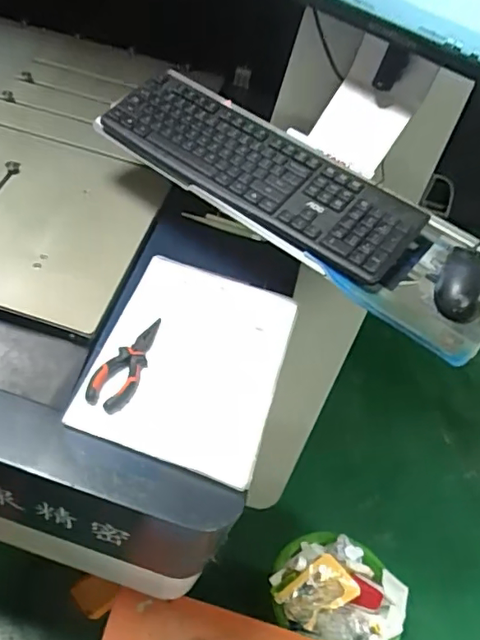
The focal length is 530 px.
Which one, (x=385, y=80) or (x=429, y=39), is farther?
(x=385, y=80)

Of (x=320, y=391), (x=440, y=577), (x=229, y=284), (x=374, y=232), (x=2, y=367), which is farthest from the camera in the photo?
(x=440, y=577)

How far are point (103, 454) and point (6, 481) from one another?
0.12m

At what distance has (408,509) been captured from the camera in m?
1.59

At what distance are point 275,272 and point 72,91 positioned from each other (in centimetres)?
60.5

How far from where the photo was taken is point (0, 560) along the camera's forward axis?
121.2 centimetres

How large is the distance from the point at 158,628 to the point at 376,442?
1.12m

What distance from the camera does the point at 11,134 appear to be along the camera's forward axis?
0.92 meters

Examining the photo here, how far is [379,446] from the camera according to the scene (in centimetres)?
171.6

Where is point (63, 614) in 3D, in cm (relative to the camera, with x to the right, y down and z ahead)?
(-43.3, 73.2, 117.4)

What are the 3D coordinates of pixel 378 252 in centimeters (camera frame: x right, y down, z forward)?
(15.6, -7.2, 69.2)

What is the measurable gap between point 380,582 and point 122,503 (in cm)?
82.0

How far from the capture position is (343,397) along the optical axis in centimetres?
177.1

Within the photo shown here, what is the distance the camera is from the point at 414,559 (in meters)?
1.50

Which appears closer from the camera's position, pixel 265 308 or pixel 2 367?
pixel 2 367

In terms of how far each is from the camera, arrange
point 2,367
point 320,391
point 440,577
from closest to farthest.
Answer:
point 2,367, point 320,391, point 440,577

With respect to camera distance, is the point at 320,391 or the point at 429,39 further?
the point at 320,391

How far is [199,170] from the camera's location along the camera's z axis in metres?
0.76

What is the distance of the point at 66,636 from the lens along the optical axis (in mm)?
1141

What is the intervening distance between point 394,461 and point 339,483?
0.625 ft

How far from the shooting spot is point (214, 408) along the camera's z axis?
0.63 metres

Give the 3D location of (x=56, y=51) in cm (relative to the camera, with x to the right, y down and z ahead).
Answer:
(-37.9, -53.1, 111.1)
